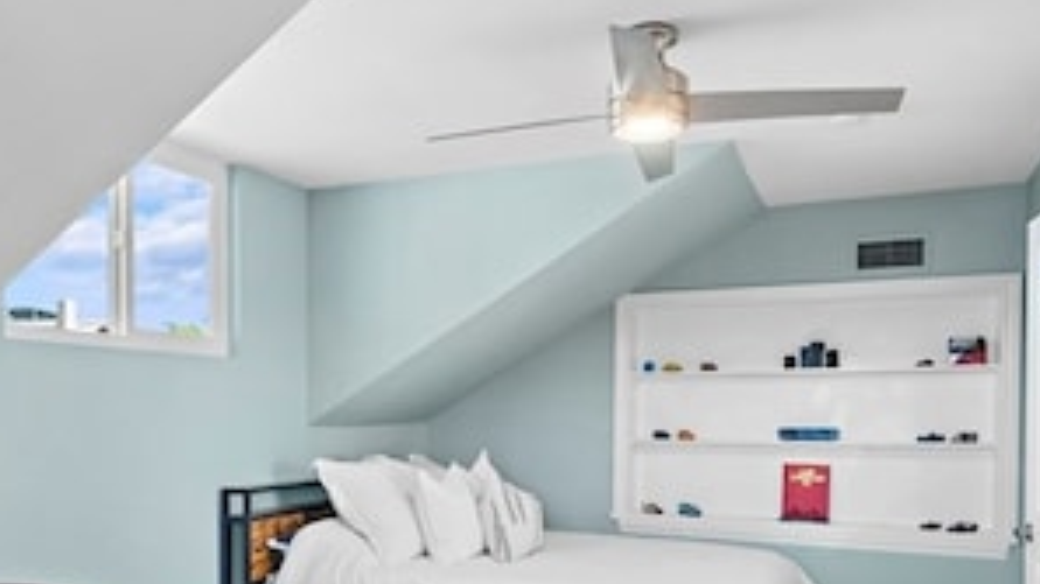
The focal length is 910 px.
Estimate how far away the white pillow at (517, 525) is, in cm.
418.8
